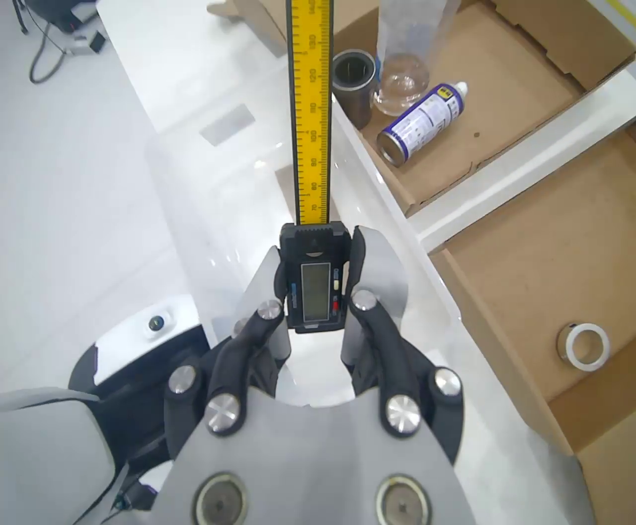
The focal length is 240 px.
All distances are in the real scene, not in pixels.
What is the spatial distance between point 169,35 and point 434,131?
18.99 inches

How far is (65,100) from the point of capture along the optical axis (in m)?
1.439

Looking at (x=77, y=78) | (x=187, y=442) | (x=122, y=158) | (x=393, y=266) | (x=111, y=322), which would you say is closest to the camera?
(x=187, y=442)

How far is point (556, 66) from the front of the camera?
10.77 inches

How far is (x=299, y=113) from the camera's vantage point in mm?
96

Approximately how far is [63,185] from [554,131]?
212.5 cm

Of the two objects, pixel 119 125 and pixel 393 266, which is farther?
pixel 119 125

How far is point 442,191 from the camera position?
27.8 centimetres

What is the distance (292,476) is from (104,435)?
52.5cm

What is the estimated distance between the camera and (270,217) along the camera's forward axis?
0.312m

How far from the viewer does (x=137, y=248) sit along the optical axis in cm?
118.7

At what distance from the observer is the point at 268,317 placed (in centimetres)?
8.5

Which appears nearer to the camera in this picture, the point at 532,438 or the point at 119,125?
the point at 532,438

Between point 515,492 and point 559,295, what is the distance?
22.2 centimetres

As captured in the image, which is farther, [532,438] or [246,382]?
[532,438]

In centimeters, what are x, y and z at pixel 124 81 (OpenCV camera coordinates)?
(-118.7, -105.9, 136.3)

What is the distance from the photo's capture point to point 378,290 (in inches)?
3.68

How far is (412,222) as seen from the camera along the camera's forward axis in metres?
0.282

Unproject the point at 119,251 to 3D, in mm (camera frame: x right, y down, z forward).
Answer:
(-1024, -4, 1198)

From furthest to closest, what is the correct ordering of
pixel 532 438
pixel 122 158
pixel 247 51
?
pixel 122 158, pixel 247 51, pixel 532 438

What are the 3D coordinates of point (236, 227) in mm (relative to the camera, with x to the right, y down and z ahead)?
(-107, -34, 318)

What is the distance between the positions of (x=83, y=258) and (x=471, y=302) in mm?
1737

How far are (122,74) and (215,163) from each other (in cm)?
180.4
